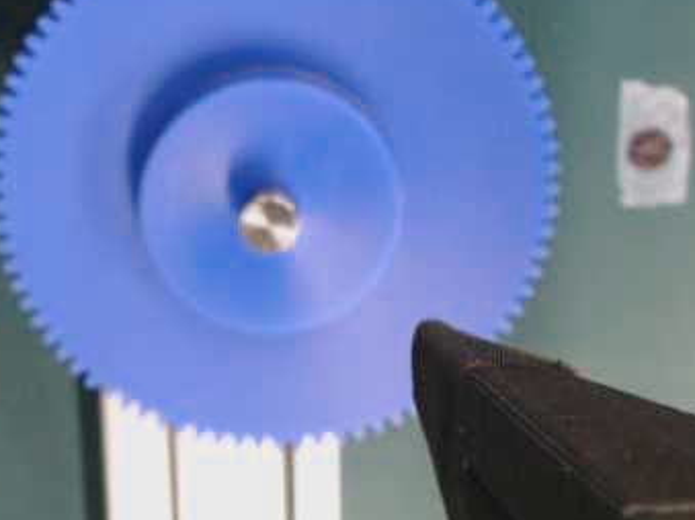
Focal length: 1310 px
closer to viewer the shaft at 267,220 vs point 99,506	The shaft at 267,220.
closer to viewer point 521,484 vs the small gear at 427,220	Point 521,484.
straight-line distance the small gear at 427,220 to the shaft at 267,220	4 centimetres.
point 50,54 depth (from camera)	27 centimetres.
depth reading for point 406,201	29 centimetres.
